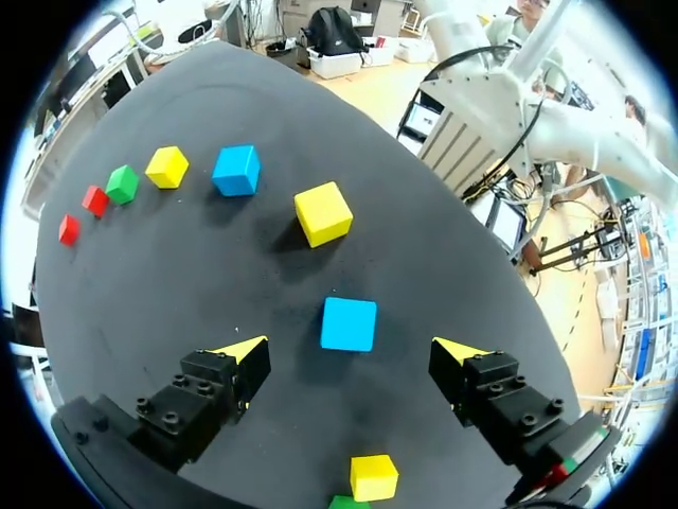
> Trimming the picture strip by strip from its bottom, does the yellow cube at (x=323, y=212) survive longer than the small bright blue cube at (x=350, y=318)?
yes
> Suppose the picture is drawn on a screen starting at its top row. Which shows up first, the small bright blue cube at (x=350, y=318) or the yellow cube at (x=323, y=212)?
the yellow cube
